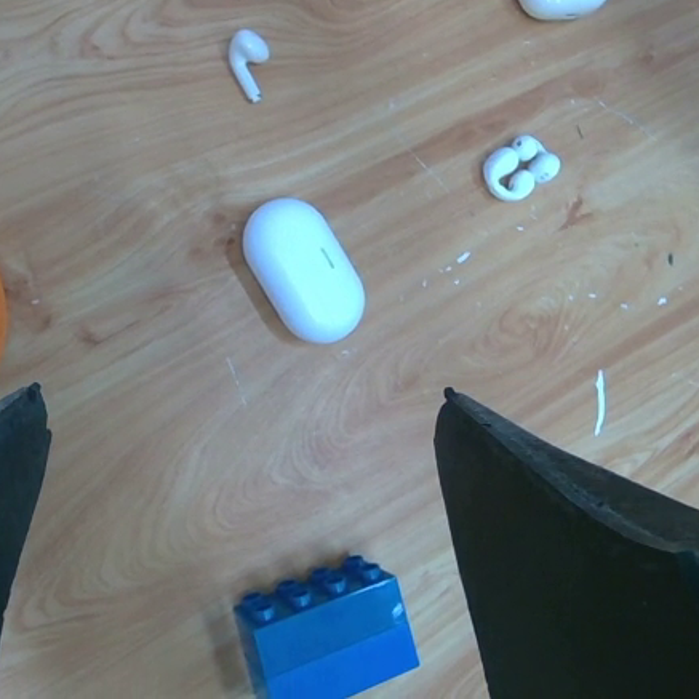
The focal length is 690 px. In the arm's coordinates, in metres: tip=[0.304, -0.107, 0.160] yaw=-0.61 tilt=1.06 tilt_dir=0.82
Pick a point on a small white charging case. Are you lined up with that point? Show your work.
Small white charging case: at (293, 251)
Spot straight below the gripper: (151, 413)
Error right in the image ≈ 0.055 m
Error up in the image ≈ 0.069 m
Image right, in the arm's axes = (cos(yaw), sin(yaw)) = (cos(-0.61), sin(-0.61)) = (0.820, -0.573)
Image up, in the arm's axes = (-sin(yaw), cos(yaw)) = (0.573, 0.820)
Move = error right · image right + error up · image up = 0.055 · (0.820, -0.573) + 0.069 · (0.573, 0.820) = (0.085, 0.025) m
Target = tip + move = (0.304, -0.107) + (0.085, 0.025) = (0.389, -0.082) m
Length of the move = √(0.085² + 0.025²) = 0.089 m
Lined up (within 0.02 m)? 0.089 ≥ 0.02, so no
